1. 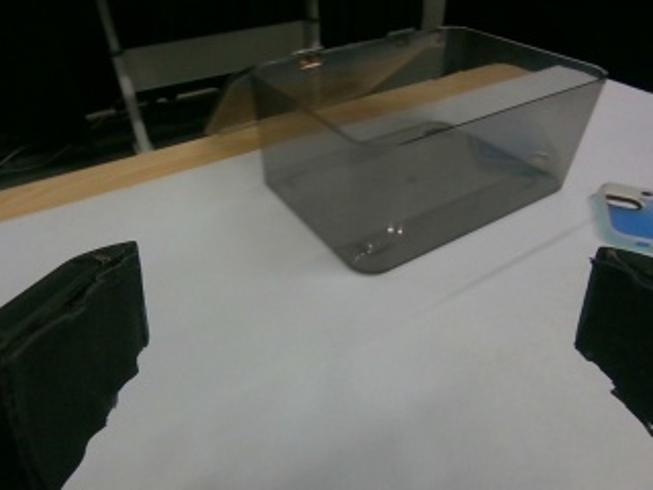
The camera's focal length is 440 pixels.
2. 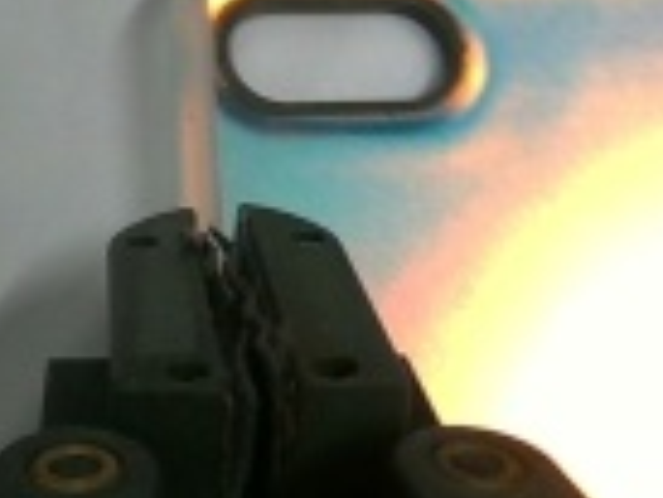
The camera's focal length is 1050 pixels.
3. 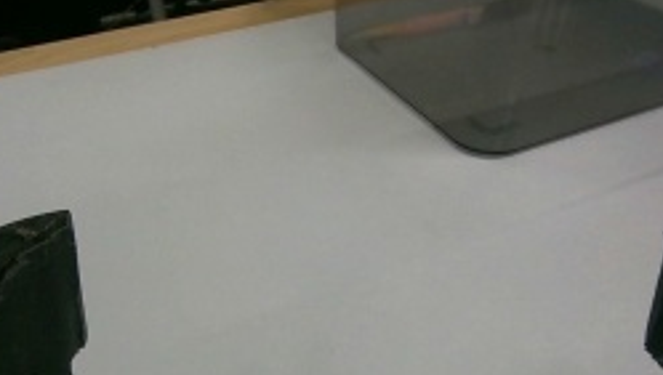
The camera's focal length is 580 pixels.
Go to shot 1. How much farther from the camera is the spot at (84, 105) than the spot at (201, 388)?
1378 millimeters.
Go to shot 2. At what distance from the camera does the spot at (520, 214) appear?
122 millimeters.
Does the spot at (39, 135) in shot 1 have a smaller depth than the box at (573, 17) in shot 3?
No.
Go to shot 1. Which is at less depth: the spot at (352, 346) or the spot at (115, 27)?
The spot at (352, 346).
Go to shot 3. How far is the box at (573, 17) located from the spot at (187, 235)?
185 millimeters.
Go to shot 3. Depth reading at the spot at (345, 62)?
365 millimeters.
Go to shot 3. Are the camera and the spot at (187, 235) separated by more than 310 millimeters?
No.
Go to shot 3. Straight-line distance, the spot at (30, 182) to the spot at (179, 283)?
109 millimeters.
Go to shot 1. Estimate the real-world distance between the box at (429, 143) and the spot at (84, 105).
1725 millimeters.
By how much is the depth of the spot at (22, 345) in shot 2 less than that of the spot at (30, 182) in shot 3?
165 millimeters.
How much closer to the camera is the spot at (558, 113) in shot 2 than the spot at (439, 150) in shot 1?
136 millimeters.
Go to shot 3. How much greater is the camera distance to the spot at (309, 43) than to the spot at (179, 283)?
170 millimeters.
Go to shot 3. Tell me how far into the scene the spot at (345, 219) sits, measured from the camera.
246 millimeters.
